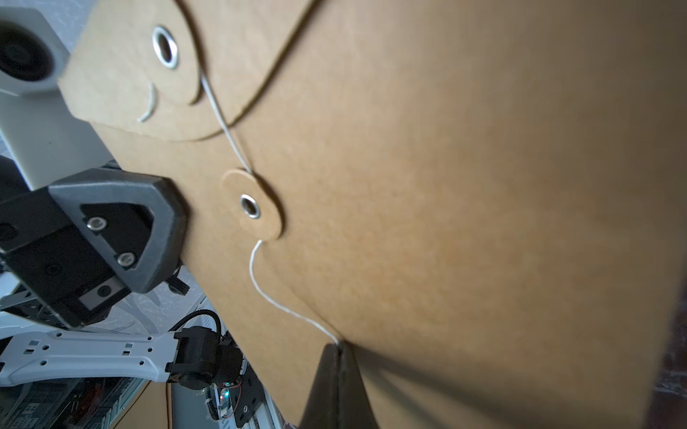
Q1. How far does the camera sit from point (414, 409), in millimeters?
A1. 87

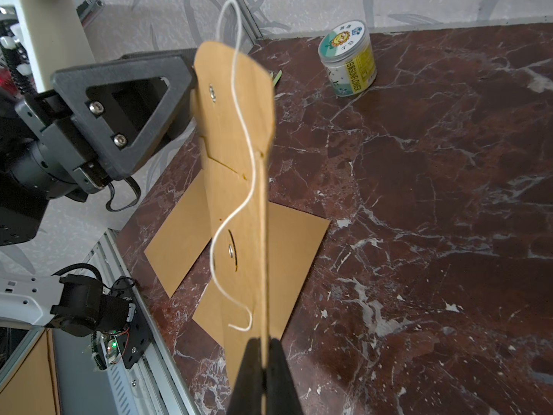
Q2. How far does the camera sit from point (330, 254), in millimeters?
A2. 383

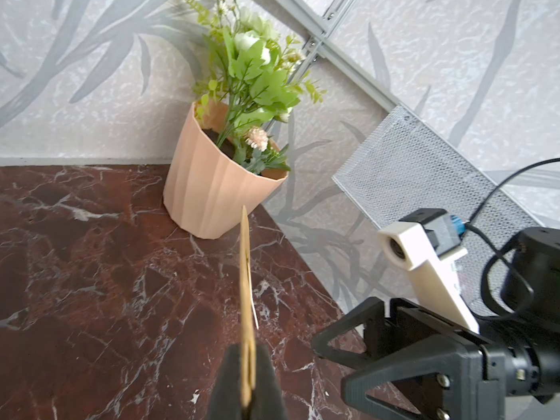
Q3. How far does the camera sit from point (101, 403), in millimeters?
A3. 267

